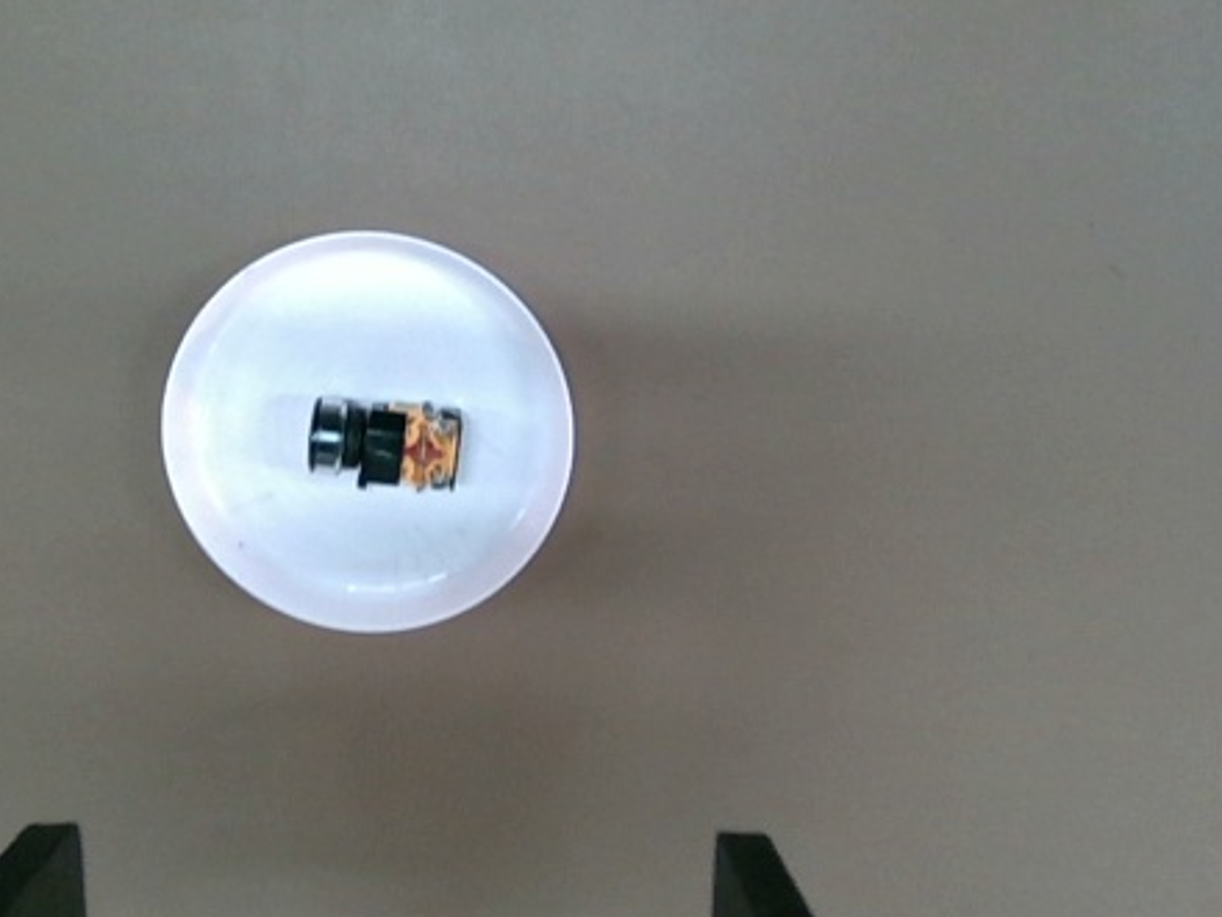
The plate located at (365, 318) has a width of 18.4cm.
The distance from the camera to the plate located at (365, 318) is 48.5cm.
